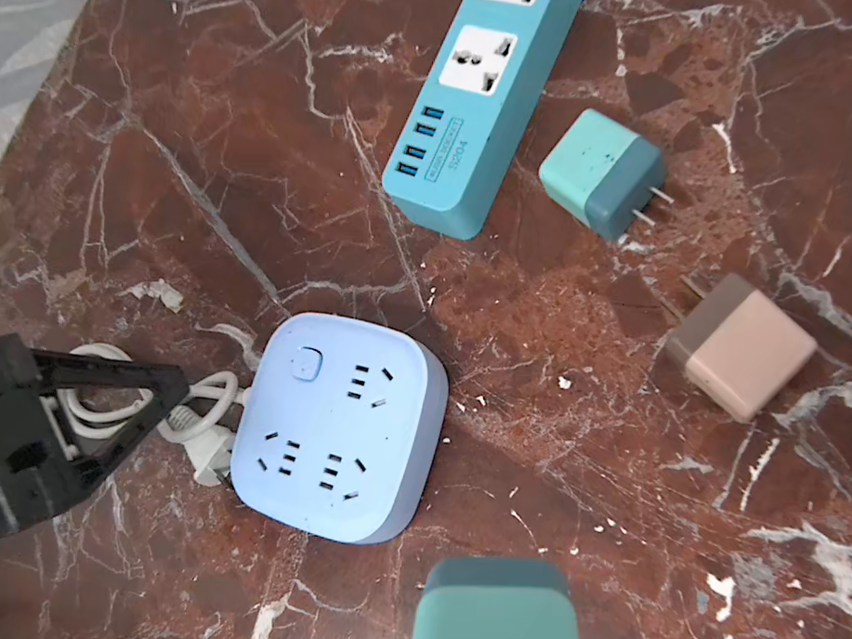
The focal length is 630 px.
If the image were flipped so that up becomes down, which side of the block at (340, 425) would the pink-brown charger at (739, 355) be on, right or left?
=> right
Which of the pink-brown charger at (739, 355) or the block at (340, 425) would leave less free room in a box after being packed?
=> the block
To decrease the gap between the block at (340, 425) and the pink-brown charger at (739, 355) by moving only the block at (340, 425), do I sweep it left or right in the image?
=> right
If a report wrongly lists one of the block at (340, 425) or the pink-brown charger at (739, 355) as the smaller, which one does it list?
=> the block
